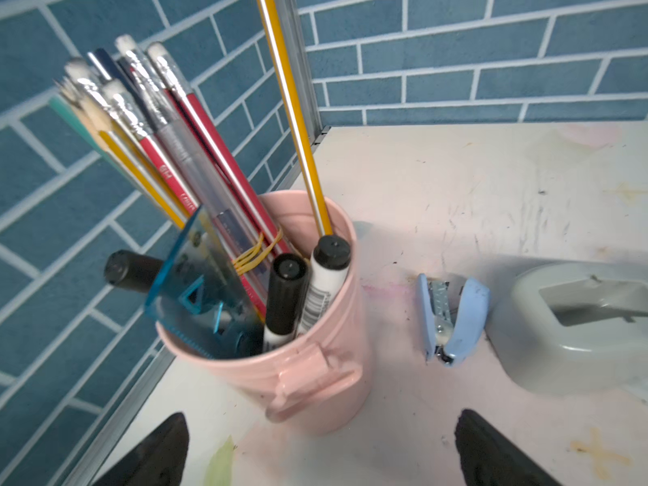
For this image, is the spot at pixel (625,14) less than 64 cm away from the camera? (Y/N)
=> Y
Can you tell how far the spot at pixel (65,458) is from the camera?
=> 23.3 cm
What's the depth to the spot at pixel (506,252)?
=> 23.4 cm
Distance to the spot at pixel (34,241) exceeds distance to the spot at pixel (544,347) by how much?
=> 6.9 cm
